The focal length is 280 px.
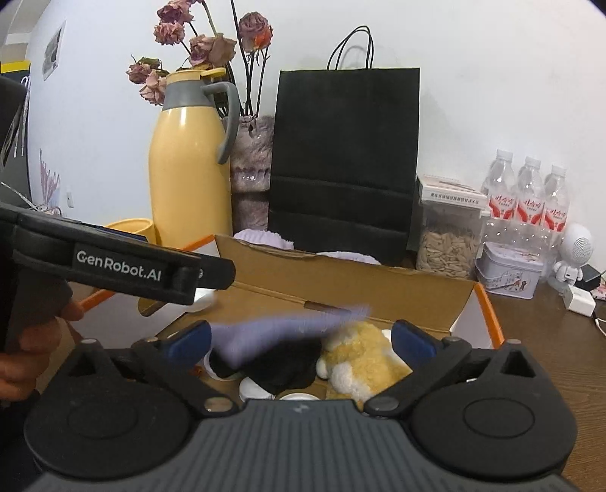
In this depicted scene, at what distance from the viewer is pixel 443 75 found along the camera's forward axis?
1.317ft

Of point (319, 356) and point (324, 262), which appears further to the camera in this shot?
point (324, 262)

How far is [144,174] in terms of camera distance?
79.9 centimetres

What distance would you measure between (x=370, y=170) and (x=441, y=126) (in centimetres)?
18.6

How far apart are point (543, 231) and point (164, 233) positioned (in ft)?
2.149

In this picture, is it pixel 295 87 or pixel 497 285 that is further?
pixel 295 87

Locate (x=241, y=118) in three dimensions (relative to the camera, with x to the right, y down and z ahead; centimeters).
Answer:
(-11.0, -24.5, 46.5)

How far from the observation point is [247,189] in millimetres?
513

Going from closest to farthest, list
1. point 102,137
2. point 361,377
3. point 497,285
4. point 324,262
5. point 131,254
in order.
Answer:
point 131,254, point 361,377, point 324,262, point 497,285, point 102,137

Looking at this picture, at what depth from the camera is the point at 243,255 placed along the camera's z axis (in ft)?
1.160

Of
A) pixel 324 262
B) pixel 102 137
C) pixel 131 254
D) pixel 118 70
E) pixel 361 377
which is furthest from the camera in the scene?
pixel 102 137

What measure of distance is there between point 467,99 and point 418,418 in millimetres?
552

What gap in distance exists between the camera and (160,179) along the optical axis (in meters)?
0.381

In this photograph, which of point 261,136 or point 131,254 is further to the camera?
point 261,136

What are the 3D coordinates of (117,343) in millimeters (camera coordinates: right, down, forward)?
(-173, 85, 215)

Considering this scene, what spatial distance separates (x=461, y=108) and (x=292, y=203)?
1.213 ft

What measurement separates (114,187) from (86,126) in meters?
0.381

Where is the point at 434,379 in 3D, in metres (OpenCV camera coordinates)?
(0.035, 0.034, 0.064)

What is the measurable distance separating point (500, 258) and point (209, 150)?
47.0 cm

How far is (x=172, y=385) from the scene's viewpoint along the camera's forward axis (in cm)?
6.1

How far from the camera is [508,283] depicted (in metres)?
0.356

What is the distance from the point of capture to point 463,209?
1.178 feet

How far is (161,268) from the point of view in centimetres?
9.8
